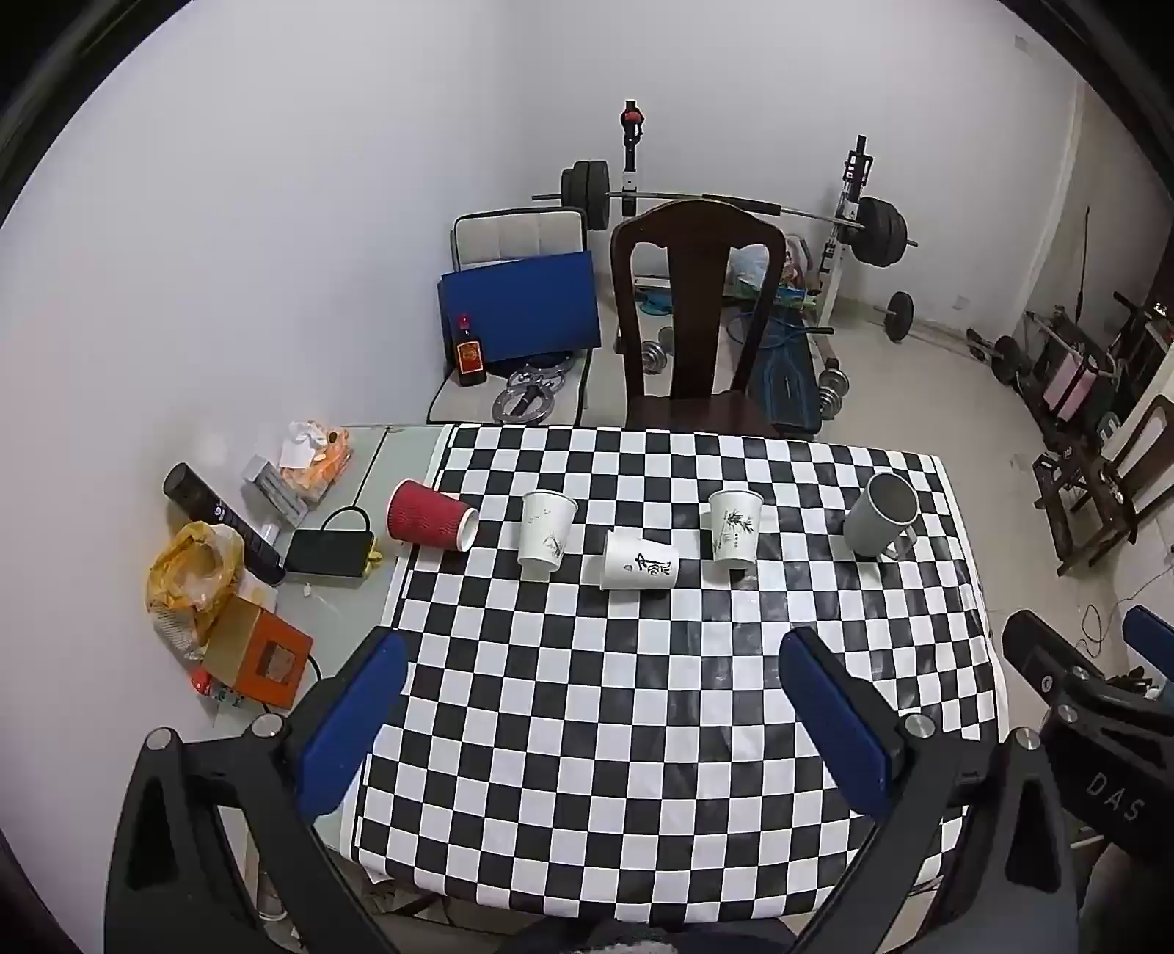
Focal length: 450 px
Sweeping the gripper from the image's left edge toward its right edge, which object does it meet first, the white paper cup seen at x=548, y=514 or the grey mug?

the white paper cup

Is the claim 'the orange box seen at x=254, y=650 is not on the right side of the photo' correct?

yes

Sliding the grey mug straight sideways in the image until it meets the white paper cup, which direction would it travel: left or right?

left

